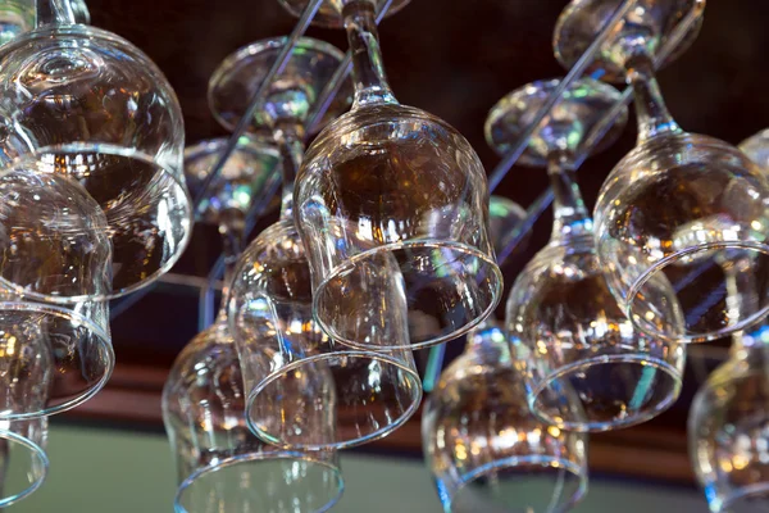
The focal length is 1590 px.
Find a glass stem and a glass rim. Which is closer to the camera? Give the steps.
Glass stem: at (230, 250), depth: about 77.5 cm
Glass rim: at (406, 245), depth: about 55.2 cm
Compare the depths: 55.2 < 77.5
Closer to the camera: glass rim
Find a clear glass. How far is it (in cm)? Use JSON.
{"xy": [286, 287], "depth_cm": 62.5}
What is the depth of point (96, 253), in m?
0.60
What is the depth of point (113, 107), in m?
0.55
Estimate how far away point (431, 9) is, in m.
0.75
